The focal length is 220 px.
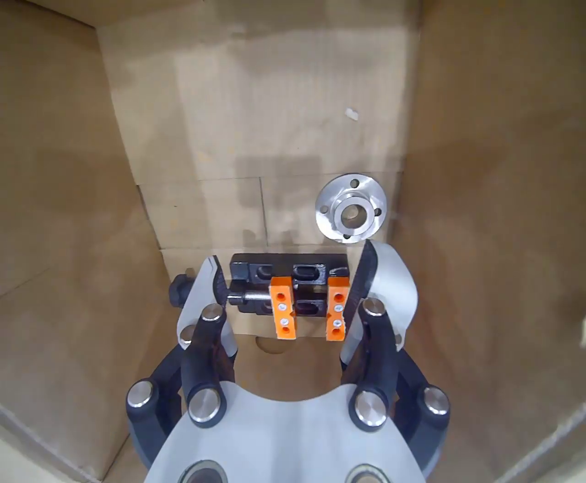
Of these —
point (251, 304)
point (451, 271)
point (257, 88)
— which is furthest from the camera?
point (251, 304)

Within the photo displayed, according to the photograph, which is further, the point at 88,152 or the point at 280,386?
the point at 280,386

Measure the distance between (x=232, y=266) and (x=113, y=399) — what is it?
5.23 inches

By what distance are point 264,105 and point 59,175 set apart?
0.447 ft

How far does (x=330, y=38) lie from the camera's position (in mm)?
134

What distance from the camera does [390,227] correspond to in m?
0.185

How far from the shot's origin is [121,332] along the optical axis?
6.90 inches

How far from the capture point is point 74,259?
0.458ft

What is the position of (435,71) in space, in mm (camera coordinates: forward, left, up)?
(115, -81, 95)

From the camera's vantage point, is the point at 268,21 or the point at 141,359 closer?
the point at 268,21

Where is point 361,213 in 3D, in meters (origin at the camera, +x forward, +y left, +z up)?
(0.174, -0.057, 0.022)

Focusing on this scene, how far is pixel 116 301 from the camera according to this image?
17.2cm

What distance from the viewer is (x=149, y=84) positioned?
152 millimetres

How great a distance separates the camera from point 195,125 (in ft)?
0.535

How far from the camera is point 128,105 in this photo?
0.521 ft

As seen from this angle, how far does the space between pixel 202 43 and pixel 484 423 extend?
25.1cm

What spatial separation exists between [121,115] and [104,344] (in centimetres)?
17.1

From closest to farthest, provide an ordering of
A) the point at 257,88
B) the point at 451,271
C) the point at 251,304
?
1. the point at 451,271
2. the point at 257,88
3. the point at 251,304

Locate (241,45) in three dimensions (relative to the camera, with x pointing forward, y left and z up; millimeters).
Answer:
(139, 31, 130)

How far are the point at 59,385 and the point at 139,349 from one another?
0.066 metres

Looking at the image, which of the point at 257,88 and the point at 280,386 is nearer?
the point at 257,88

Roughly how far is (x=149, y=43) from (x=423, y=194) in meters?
0.207

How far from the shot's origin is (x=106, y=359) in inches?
6.37
